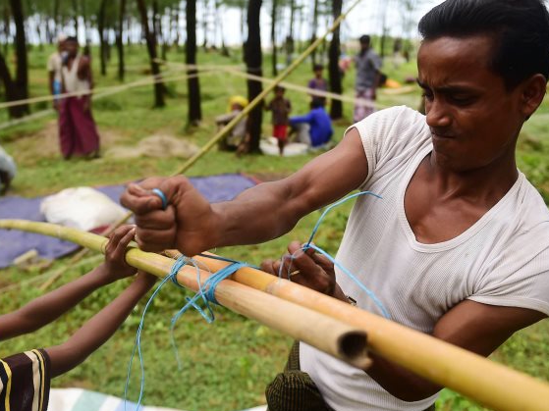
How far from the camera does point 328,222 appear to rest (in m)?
5.30

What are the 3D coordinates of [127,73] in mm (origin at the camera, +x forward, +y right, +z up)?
(21452, -6123, 5508)

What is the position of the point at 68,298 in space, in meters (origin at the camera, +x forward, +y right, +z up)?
(1.68, -0.68, -0.31)

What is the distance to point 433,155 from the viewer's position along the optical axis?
53.2 inches

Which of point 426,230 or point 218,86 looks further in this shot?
point 218,86

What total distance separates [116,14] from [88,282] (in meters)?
28.5

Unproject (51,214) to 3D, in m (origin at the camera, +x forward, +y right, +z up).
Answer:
(5.32, -2.34, -0.09)

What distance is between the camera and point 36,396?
53.4 inches

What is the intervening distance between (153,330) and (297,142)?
6.75 m

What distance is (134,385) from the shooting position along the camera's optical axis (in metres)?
3.11

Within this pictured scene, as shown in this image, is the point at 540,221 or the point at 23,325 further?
the point at 23,325

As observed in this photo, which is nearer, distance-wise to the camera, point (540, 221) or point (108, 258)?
point (540, 221)

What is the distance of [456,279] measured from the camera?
3.96 feet

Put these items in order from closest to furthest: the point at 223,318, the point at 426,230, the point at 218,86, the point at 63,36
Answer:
the point at 426,230
the point at 223,318
the point at 63,36
the point at 218,86

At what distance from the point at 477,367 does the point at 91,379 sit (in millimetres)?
2843

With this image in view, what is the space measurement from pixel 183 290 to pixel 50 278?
119 centimetres

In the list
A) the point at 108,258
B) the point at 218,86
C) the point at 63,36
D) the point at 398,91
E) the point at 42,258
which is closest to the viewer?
the point at 108,258

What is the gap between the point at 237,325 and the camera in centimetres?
371

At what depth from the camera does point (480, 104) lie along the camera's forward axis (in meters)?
1.17

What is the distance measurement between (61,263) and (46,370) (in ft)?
11.6

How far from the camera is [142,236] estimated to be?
104 cm

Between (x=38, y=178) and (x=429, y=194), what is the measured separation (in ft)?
23.7

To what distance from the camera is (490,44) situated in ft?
3.74
